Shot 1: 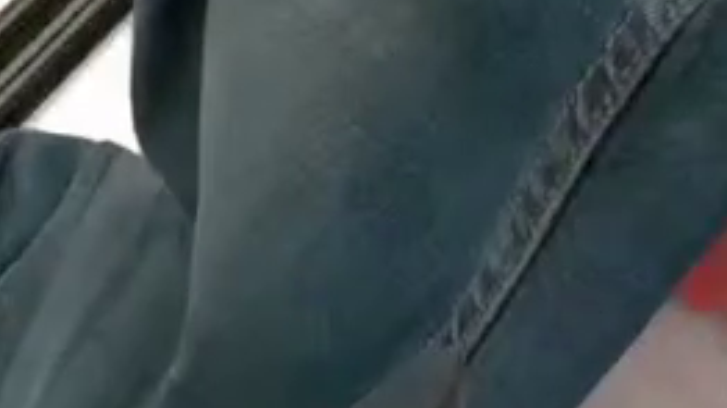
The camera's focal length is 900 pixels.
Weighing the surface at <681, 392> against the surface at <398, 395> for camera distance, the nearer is the surface at <398, 395>.
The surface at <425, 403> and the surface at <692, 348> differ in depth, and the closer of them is the surface at <425, 403>.
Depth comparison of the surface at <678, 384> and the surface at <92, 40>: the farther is the surface at <92, 40>.
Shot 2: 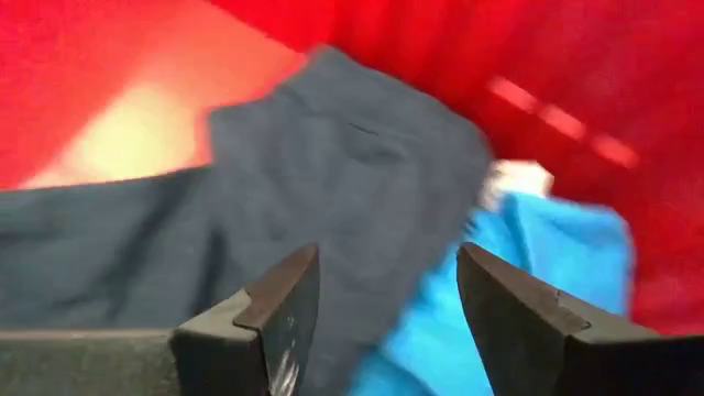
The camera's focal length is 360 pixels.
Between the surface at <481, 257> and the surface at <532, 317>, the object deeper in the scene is the surface at <481, 257>.
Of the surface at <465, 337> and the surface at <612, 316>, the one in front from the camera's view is the surface at <612, 316>.
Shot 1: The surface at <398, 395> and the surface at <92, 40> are 56.0 cm apart.
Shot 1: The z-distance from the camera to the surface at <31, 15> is 62.2 cm.
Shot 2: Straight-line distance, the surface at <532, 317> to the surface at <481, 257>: 2.6 cm.
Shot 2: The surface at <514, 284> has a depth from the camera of 7.6 cm.
